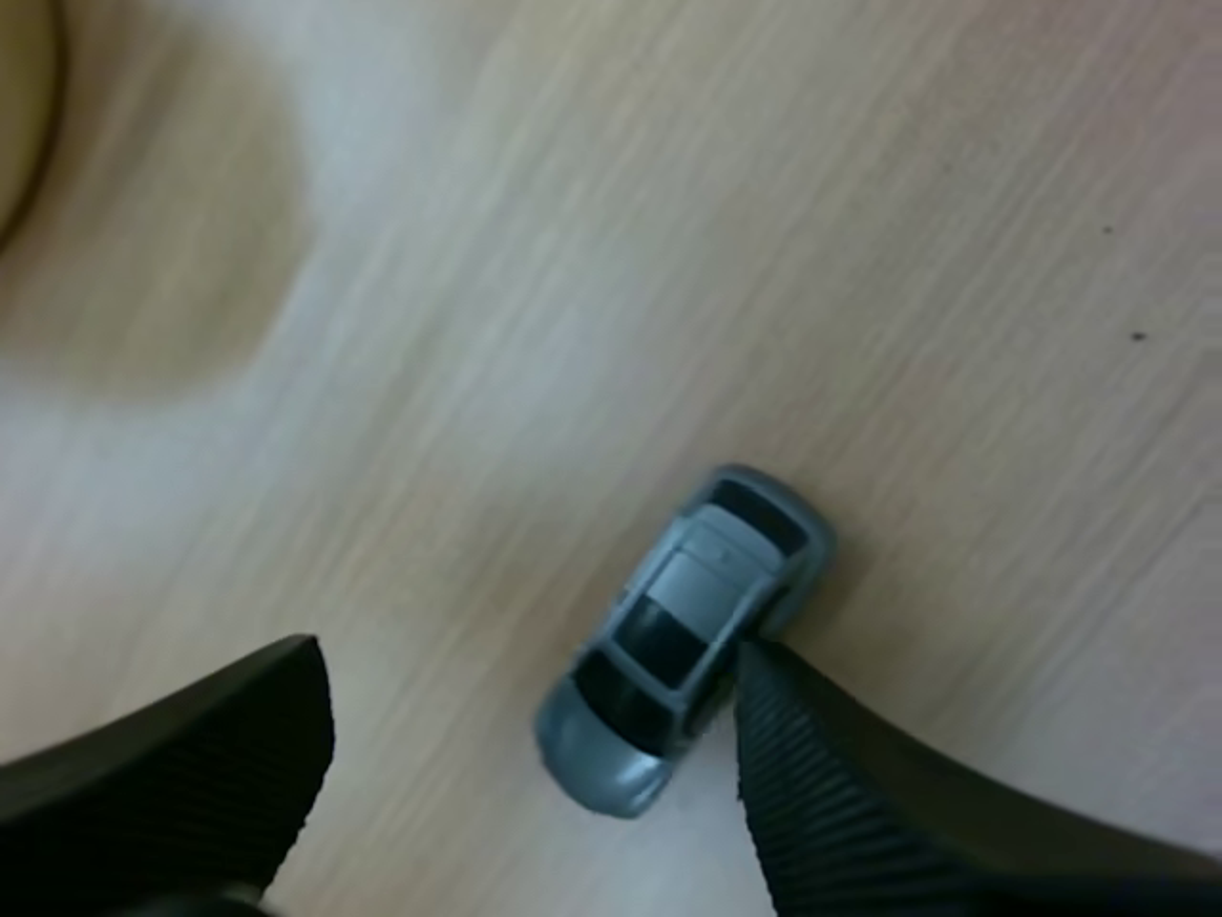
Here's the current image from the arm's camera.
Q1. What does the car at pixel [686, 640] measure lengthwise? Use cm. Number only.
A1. 6.5

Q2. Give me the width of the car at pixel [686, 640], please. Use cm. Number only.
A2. 2.3

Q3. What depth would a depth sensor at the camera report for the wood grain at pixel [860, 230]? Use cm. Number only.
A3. 12.8

